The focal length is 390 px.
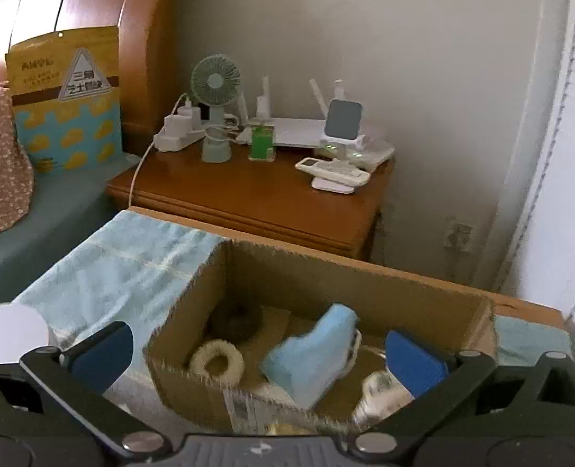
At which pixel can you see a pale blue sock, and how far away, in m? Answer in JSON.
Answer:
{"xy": [310, 361], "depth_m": 0.271}

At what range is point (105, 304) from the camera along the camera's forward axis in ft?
1.168

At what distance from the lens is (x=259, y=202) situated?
0.651m

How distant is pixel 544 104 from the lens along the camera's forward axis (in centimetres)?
67.6

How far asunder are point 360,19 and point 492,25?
0.290 metres

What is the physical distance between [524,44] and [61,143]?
3.310 feet

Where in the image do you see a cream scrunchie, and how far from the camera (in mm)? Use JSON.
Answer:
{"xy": [216, 359], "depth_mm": 294}

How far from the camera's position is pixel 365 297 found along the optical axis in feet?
1.031

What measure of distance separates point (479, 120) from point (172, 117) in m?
0.673

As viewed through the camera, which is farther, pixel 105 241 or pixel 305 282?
pixel 105 241

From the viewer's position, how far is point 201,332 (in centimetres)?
30.4

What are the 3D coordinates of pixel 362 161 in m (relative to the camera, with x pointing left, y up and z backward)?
(-0.146, 0.138, -0.748)

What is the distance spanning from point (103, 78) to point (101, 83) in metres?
0.013

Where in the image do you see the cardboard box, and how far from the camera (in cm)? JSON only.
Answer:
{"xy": [460, 303], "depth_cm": 29.0}

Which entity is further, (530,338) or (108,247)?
(108,247)

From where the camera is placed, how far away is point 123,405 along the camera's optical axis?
0.865 ft

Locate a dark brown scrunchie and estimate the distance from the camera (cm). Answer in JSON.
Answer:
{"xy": [236, 321], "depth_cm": 32.3}

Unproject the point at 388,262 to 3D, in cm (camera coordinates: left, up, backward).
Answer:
(-27.2, -7.8, -104.2)

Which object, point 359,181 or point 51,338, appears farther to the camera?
point 359,181

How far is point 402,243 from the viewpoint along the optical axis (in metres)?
1.001

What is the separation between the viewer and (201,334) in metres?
0.305
